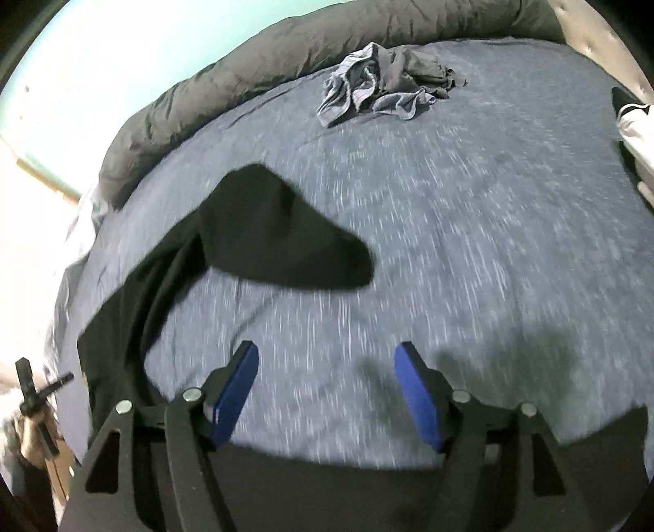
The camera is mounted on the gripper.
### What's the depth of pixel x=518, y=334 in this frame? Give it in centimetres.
Close to 14.1 cm.

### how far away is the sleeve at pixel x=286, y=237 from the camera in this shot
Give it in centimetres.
The sleeve at pixel x=286, y=237 sits about 21.7 cm away.

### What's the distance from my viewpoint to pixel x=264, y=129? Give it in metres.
The depth is 0.440 m.

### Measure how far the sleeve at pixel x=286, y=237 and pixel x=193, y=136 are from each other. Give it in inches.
I get 28.7 in.

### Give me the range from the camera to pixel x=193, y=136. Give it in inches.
It's 25.4 in away.

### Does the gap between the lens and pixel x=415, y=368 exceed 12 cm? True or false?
False.

